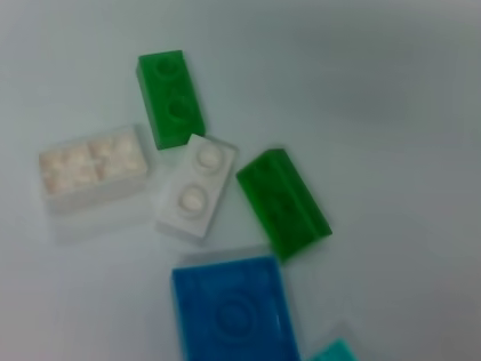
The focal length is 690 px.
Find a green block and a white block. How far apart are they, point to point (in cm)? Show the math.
Green block: pixel (168, 91), depth ≈ 23.0 cm
White block: pixel (99, 168), depth ≈ 21.8 cm
Gap across the image ≈ 3.2 cm
Depth gap = 23.0 − 21.8 = 1.2 cm
Total distance = √(gap across the image² + depth gap²) = √(3.2² + 1.2²) = 3.4 cm
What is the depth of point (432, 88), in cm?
25.1
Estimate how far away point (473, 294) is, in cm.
22.0
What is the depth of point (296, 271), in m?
0.21
